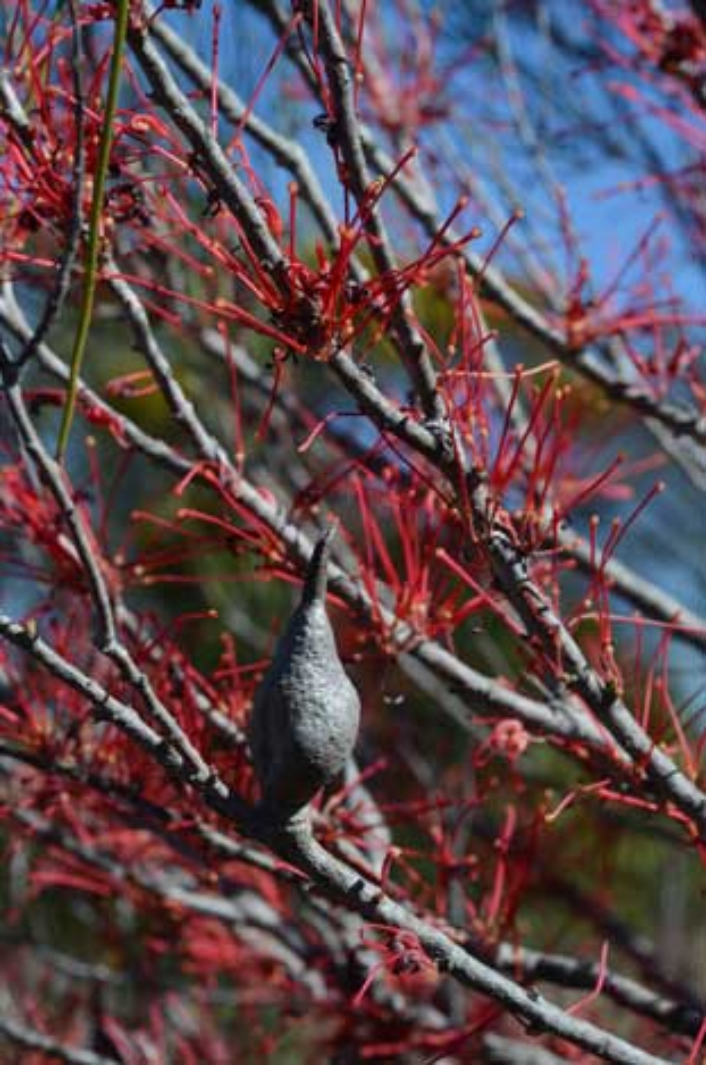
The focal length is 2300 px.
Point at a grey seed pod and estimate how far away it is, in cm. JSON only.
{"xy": [305, 705], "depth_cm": 24.9}
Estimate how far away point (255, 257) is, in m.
0.263
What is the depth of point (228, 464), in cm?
32.3
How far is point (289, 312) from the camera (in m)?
0.268
